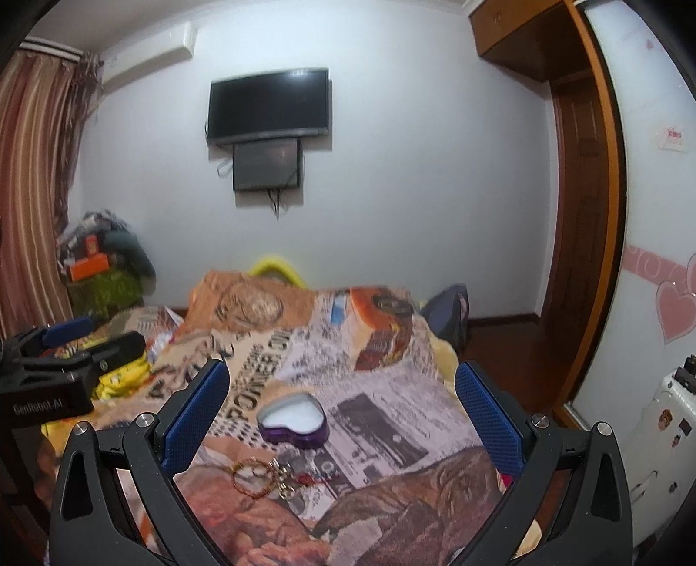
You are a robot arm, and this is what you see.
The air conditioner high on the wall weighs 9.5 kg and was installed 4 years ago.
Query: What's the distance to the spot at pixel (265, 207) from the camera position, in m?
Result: Approximately 1.51 m
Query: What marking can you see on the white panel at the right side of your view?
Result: It has a pink band and pink heart shapes on it.
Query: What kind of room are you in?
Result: A bedroom
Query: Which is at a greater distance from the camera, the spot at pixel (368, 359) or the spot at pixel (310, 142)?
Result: The spot at pixel (310, 142)
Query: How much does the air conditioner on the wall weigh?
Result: The air conditioner weighs 9.5 kg.
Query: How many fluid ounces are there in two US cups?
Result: 16 fluid ounces
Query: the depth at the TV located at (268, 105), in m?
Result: Approximately 1.24 m
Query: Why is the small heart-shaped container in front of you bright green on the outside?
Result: It isn't green; it's purple.
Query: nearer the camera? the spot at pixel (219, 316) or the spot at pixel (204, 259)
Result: The spot at pixel (219, 316)
